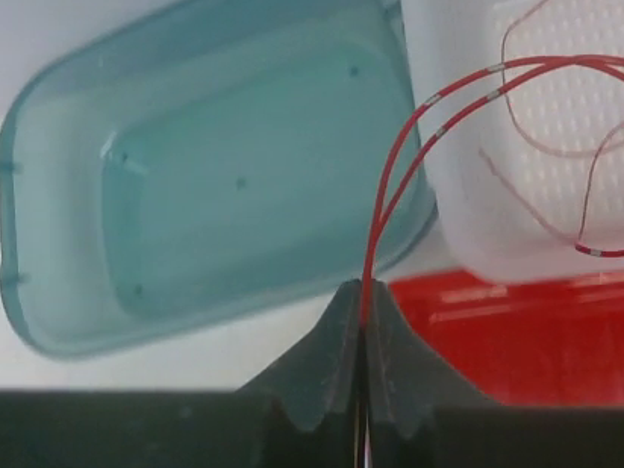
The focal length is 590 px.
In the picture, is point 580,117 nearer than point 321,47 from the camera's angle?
Yes

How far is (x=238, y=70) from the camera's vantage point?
52.7 centimetres

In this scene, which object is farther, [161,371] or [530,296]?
[161,371]

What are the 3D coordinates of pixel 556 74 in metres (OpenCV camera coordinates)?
(0.178, -0.116, 0.415)

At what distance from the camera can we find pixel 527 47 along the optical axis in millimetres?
428

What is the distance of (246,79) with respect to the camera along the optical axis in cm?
53.2

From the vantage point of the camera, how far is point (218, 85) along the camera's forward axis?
539mm

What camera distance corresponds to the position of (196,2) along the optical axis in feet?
1.557

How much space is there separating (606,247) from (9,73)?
54.0 centimetres

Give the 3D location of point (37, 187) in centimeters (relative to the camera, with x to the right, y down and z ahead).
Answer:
(-23.9, -4.1, 53.7)

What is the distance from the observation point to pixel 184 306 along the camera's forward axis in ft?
1.690

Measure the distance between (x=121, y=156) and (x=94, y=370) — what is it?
0.197 metres

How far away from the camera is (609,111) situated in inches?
15.52

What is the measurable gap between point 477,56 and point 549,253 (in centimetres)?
17.1

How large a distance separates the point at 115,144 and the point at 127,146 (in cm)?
1.2

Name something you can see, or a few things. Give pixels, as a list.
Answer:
- red cable [583, 61]

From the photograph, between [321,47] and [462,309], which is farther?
[321,47]

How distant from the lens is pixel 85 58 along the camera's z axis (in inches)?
20.18
